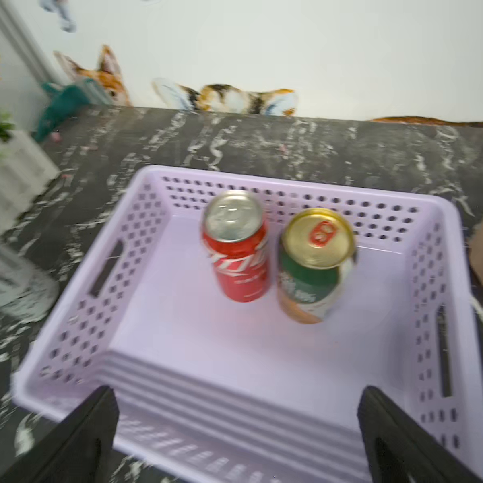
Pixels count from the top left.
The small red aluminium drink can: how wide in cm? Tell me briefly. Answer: 5.3cm wide.
